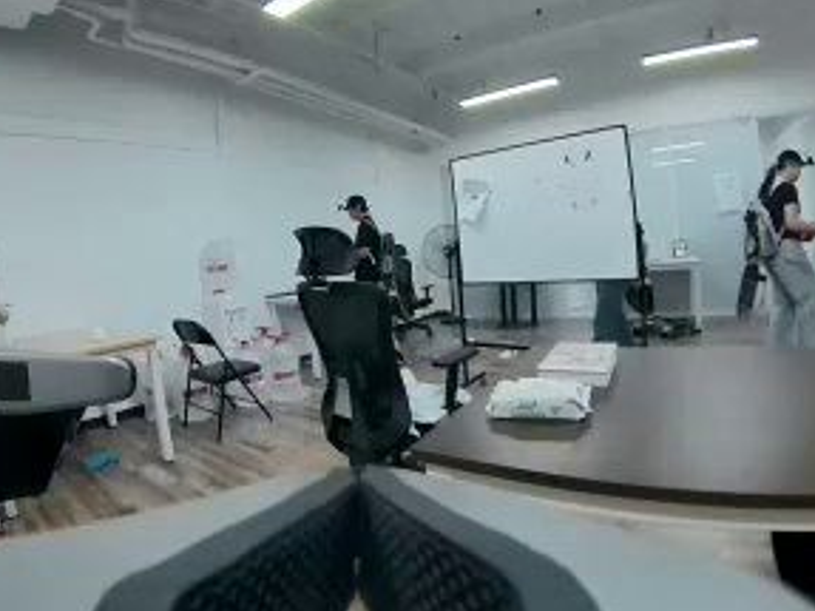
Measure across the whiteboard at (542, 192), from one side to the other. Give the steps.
True size ~ 88.3 cm
Edge pixels: (539, 142), (548, 281)
Size in the image = sqrt((548 - 539)**2 + (281 - 142)**2) = 139 px
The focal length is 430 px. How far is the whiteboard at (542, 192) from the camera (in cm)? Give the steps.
Depth = focal length * true size / size in the image = 430 * 88.3 / 139 = 273.2 cm
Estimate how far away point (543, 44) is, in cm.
495.7
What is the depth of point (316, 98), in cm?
428.9
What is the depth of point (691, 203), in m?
4.337
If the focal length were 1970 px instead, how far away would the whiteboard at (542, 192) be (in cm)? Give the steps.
Depth = focal length * true size / size in the image = 1970 * 88.3 / 139 = 1251.4 cm
